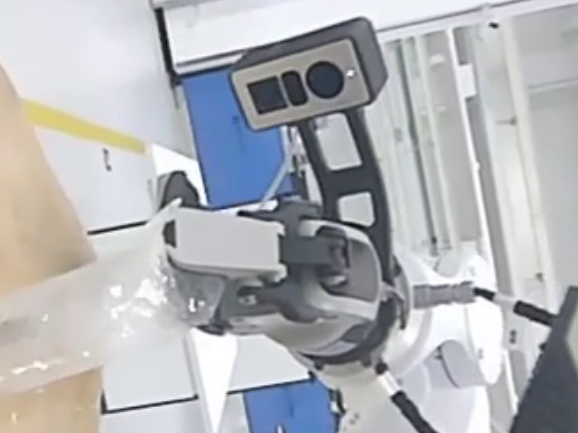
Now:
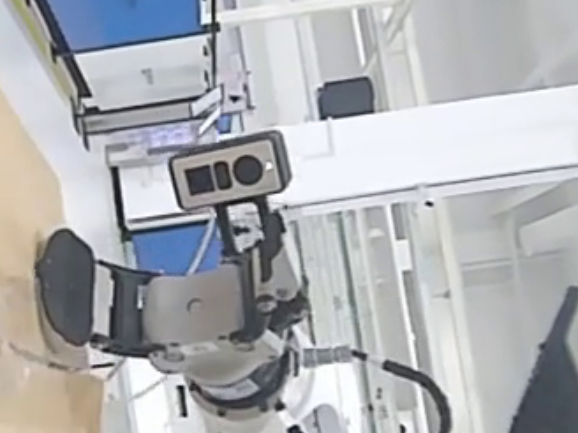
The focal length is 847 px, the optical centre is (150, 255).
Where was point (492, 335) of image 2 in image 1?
[560, 160]
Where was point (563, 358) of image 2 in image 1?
on the gripper
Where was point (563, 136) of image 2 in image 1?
out of view
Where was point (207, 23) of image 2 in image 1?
out of view
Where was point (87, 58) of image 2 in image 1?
out of view
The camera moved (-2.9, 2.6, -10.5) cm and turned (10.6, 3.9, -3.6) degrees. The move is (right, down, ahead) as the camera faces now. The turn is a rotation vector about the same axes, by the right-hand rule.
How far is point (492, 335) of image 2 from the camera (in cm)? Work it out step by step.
In image 1: (560, 160)
Lens distortion: small
Corrected for the turn = (560, 160) rotated by (-10.6, -3.9, 3.6) degrees = (491, 341)
Shift in y = 341 − 335 = 6 px, too small to triangulate
Estimated depth ≈ 647.3 cm
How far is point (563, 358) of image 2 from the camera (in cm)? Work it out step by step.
In image 1: it moves with the camera, so can't triangulate
Estimated depth ≈ 11.0 cm
